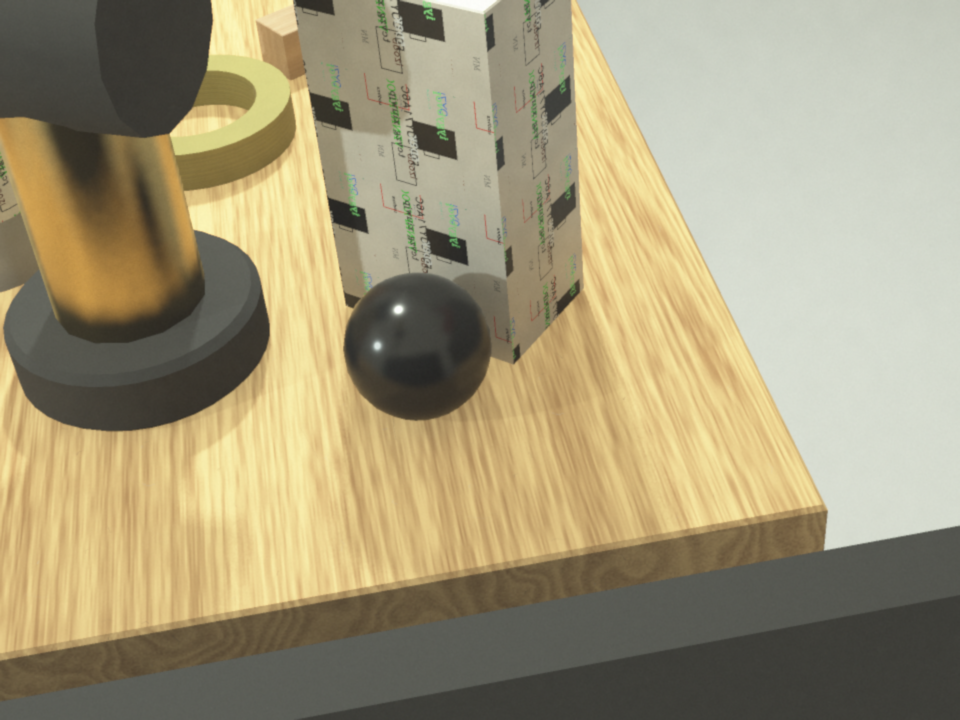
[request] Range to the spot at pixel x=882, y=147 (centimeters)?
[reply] Around 228.0 cm.
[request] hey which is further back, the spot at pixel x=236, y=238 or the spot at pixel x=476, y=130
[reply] The spot at pixel x=236, y=238.
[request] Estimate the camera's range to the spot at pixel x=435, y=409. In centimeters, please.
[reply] Around 65.8 cm.
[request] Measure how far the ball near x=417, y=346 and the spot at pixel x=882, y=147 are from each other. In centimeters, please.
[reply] Around 178.9 cm.
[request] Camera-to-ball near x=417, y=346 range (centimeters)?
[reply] Around 64.1 cm.
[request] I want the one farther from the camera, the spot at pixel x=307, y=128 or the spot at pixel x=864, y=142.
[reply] The spot at pixel x=864, y=142.
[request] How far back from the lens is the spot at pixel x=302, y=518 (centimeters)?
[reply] Around 64.3 cm.
